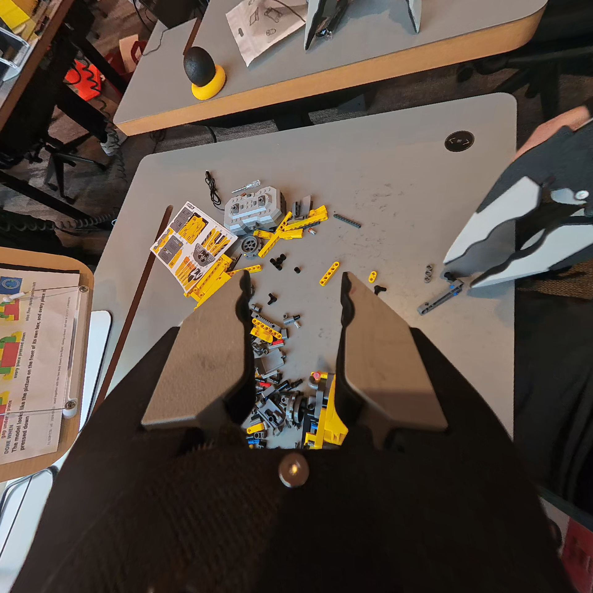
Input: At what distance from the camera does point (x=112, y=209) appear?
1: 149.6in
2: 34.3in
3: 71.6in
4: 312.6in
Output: 3
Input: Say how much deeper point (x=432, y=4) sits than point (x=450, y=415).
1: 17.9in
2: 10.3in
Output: 2
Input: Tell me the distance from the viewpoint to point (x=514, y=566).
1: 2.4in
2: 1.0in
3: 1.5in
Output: 3
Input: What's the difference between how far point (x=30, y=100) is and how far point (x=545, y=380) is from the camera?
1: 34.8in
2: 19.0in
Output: 1
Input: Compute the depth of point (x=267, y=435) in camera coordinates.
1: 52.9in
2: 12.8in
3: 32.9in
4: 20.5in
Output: 2
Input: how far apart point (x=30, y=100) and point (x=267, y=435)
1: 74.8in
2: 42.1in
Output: 1
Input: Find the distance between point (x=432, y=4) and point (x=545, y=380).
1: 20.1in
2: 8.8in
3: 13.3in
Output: 1
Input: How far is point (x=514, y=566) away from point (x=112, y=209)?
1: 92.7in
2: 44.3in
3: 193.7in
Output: 1
